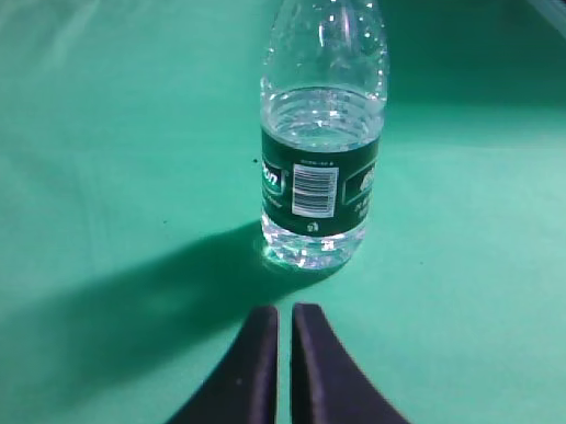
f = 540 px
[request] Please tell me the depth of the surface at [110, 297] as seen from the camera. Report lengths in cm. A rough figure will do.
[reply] 29
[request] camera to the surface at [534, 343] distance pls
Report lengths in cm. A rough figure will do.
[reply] 27
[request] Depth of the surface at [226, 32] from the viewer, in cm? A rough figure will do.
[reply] 56
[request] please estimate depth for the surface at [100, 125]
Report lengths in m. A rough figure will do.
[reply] 0.42
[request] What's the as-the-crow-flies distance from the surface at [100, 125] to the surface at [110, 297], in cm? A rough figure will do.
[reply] 18
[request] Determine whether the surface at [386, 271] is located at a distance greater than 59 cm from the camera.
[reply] no
